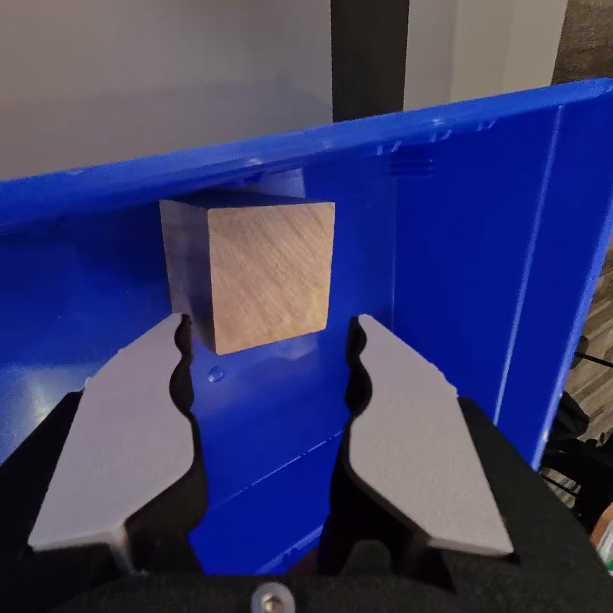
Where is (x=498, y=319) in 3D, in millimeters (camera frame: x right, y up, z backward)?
(99, -10, -210)

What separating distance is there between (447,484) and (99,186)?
0.255ft

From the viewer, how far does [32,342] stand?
0.138 m

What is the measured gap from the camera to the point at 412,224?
233 mm

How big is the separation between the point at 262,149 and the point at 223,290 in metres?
0.066

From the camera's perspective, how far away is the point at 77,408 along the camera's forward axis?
0.253 feet

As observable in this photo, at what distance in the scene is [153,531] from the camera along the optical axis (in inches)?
2.31

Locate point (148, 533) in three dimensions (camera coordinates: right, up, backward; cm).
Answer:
(-2.7, -4.0, -5.8)

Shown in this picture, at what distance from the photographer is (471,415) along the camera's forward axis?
87mm

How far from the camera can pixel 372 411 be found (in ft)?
0.279

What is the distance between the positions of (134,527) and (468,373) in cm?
21.8

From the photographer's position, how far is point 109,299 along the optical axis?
15.2 cm

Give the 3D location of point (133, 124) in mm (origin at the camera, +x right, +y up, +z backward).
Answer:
(-66, 67, -144)

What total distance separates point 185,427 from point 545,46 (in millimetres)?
326

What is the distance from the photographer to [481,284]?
8.33 inches

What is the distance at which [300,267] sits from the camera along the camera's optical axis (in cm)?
14.4
